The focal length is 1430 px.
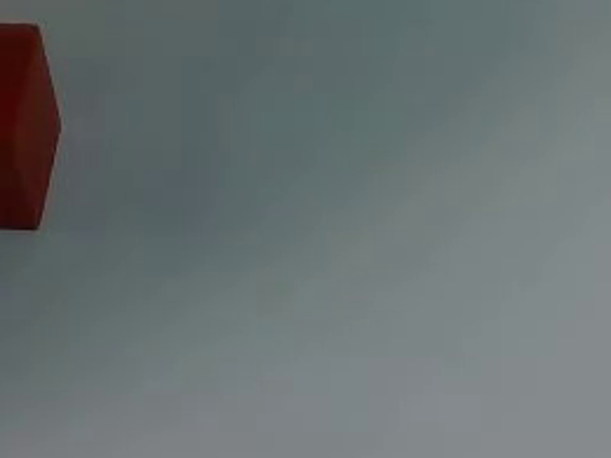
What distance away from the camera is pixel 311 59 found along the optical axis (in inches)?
20.95

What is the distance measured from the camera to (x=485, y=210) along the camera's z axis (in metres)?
0.486

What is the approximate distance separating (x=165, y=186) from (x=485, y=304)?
11.8cm

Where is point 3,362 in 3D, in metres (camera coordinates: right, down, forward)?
(-0.096, 0.043, 0.454)

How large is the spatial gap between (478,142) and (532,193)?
2.9 cm

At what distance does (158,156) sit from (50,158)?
1.48 inches

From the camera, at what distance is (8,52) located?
46.9 cm

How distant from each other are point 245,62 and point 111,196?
3.05 inches

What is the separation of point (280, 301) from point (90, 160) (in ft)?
0.301

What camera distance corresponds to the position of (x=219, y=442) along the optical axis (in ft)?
1.427

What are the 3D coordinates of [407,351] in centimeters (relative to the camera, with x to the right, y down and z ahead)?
(3.2, 3.9, 45.3)

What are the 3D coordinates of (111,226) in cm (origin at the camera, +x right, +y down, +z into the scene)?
(-6.6, -0.1, 48.6)

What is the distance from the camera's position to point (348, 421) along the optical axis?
438 millimetres

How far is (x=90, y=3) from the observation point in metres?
0.554

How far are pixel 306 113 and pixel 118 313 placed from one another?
0.105 m

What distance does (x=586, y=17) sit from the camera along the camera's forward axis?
0.542 m

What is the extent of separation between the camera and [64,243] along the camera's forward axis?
0.483 m

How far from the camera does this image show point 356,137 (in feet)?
1.668
